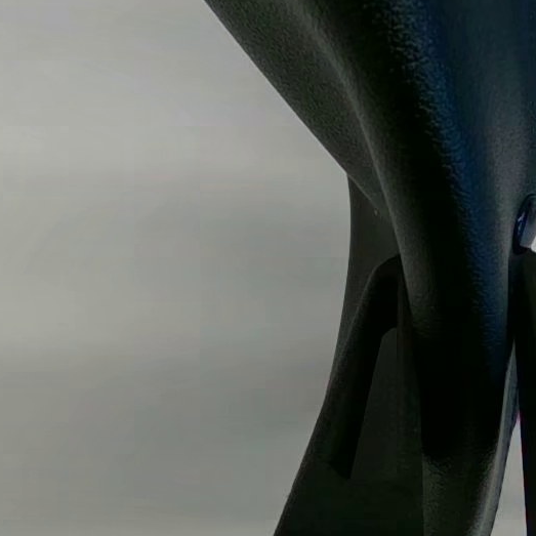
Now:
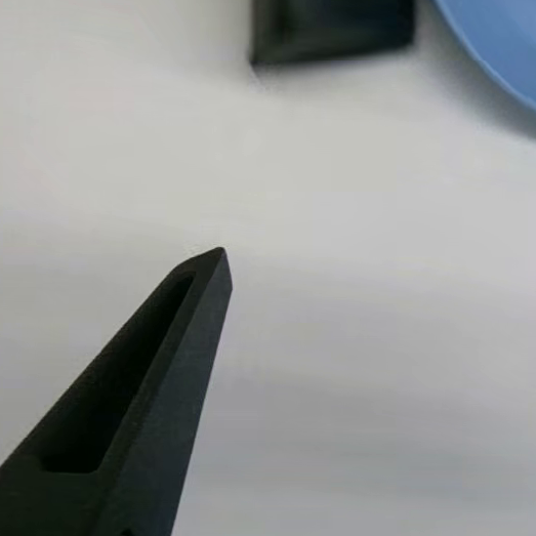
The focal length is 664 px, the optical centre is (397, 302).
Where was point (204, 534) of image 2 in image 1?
out of view
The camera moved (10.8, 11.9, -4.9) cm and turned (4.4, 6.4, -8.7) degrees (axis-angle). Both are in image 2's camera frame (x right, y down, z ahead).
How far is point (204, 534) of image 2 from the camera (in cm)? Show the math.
Same point in image 1: out of view, so can't triangulate
Depth ≈ 29.3 cm
